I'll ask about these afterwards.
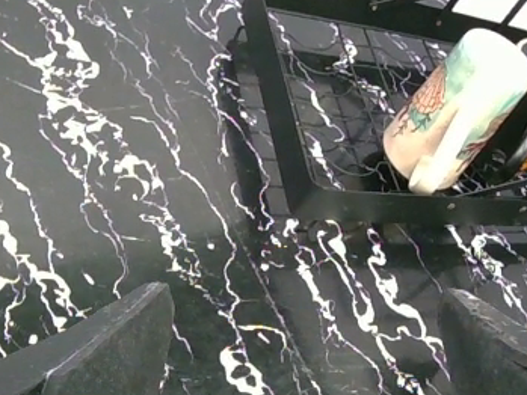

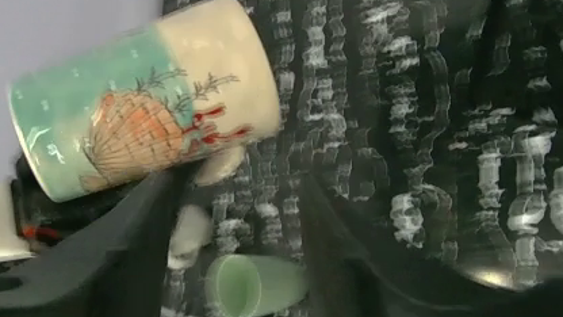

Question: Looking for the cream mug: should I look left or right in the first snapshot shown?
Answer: Right

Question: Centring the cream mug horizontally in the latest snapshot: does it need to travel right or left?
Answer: Right

